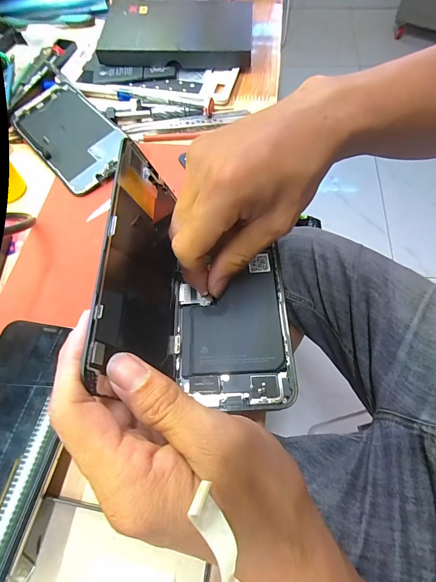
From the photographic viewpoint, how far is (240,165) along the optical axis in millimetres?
160

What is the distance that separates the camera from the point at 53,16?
0.410m

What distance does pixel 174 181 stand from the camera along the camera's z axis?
0.299 m

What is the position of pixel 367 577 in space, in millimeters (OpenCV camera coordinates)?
(121, 231, 255)

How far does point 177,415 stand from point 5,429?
119 mm

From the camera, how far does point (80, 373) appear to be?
0.132 metres

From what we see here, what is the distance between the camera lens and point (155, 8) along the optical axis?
1.232ft

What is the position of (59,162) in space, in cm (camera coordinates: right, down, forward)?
(-14.8, -12.0, 29.6)

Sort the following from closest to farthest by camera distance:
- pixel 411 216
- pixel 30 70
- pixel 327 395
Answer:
pixel 30 70 → pixel 327 395 → pixel 411 216

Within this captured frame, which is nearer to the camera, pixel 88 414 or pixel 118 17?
pixel 88 414

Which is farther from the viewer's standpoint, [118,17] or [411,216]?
[411,216]

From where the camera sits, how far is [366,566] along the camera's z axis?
0.846 ft

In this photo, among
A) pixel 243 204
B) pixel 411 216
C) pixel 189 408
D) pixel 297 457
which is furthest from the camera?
pixel 411 216

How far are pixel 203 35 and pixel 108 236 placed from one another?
0.374 meters

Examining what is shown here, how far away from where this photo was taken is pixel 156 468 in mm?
121

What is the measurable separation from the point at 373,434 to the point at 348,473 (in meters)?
0.065

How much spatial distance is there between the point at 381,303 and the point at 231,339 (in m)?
0.298

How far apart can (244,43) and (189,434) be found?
0.458 metres

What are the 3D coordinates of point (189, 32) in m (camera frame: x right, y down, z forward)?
(-0.035, -0.319, 0.394)

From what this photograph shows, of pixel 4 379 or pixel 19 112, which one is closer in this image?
pixel 4 379

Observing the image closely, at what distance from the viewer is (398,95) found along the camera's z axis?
19.7cm

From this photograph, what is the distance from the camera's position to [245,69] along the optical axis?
1.197 ft

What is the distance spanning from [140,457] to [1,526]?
0.324 feet
